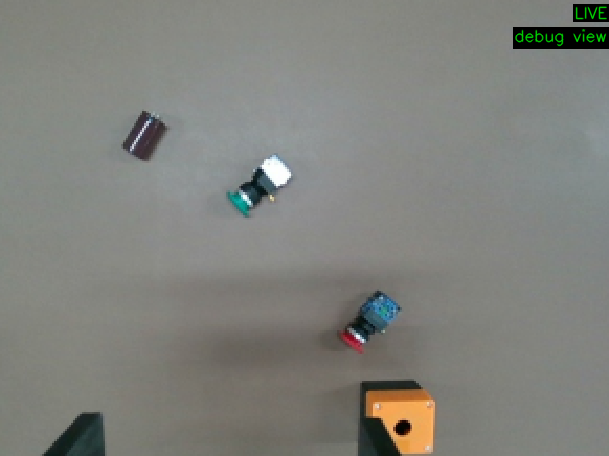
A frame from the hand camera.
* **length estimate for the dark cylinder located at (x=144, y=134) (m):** 0.054
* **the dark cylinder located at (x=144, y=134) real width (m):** 0.034
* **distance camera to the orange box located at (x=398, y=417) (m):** 0.531
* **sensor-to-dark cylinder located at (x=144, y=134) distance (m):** 0.511
